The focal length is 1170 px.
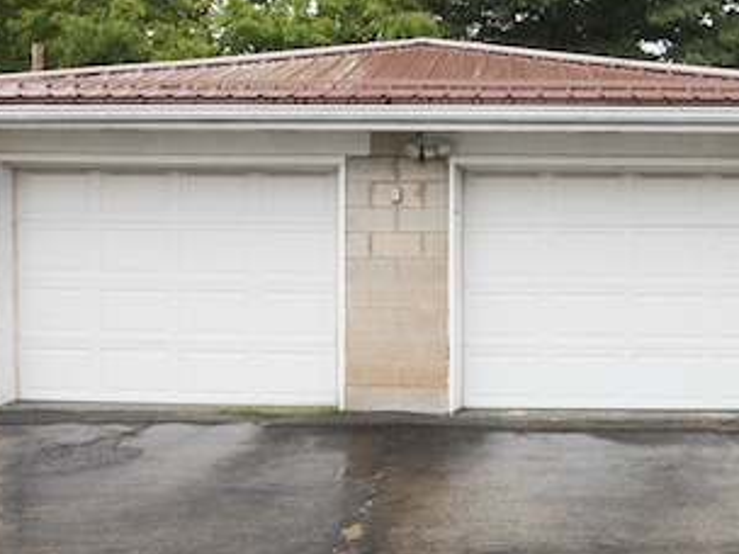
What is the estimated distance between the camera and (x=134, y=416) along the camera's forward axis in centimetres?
1011

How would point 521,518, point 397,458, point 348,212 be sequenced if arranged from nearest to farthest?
point 521,518 → point 397,458 → point 348,212

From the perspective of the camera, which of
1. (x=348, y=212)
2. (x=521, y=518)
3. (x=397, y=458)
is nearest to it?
(x=521, y=518)

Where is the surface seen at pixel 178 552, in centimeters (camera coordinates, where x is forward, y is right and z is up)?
(634, -99, -144)

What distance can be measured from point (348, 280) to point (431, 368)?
3.33 ft

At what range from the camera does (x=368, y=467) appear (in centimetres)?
817

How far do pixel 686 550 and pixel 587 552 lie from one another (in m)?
0.54

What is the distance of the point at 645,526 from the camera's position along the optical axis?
6.63 m

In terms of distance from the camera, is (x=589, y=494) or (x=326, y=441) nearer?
(x=589, y=494)

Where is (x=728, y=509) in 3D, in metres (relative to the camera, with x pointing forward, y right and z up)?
(6.95, 2.16, -1.40)

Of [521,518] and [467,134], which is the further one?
[467,134]

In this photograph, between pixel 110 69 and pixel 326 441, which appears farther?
pixel 110 69

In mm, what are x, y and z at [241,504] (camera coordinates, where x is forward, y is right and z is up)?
(7296, -762, -1377)

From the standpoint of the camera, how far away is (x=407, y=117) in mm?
9289

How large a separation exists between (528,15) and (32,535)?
20.4 meters

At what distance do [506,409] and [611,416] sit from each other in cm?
90

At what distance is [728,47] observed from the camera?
2348 centimetres

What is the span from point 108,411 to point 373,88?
3.57 metres

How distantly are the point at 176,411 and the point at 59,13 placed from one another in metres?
15.3

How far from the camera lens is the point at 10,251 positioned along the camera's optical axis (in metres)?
10.5

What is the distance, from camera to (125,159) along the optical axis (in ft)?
33.4

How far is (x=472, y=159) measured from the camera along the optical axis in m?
9.78

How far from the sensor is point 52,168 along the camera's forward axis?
10.4 meters
